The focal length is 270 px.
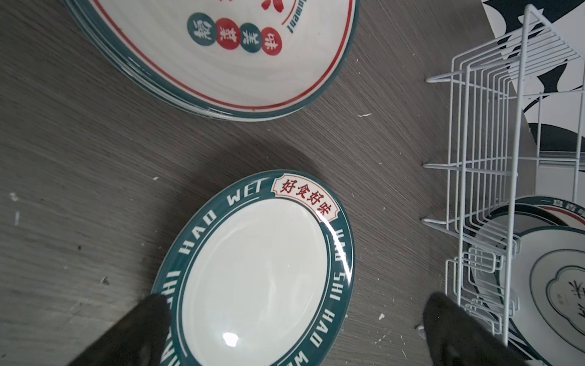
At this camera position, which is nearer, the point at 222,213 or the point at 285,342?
the point at 222,213

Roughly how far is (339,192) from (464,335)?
0.208 metres

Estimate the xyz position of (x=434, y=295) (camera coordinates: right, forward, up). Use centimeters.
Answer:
(4.9, 9.5, -3.6)

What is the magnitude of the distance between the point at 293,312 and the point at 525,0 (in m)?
0.613

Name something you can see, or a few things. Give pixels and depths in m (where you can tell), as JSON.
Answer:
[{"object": "rack", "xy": [521, 136]}, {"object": "lettered plate", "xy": [212, 12], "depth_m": 0.156}, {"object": "green plate", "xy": [257, 285], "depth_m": 0.213}]

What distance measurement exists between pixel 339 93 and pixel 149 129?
0.183 m

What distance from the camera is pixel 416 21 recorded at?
340mm

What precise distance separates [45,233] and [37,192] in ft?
0.072

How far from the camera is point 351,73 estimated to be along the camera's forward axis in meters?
0.279

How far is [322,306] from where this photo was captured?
251 millimetres

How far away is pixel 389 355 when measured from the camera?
0.371 m

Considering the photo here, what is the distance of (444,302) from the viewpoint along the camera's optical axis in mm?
89

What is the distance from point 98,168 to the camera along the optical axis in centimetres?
16.1

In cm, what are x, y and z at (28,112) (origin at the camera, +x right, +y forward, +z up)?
(-14.2, 13.9, 3.5)

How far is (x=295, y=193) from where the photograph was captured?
8.55 inches

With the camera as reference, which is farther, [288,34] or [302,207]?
[302,207]

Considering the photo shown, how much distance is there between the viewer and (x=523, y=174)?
0.666 m

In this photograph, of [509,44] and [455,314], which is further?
[509,44]
